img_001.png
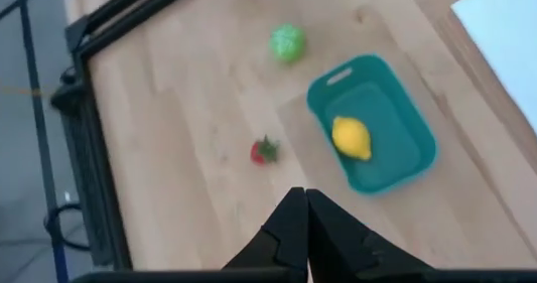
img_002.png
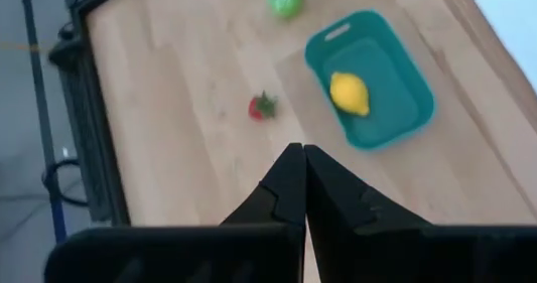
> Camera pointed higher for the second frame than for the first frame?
no
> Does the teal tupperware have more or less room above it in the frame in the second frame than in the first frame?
less
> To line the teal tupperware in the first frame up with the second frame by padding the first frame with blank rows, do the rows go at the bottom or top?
bottom
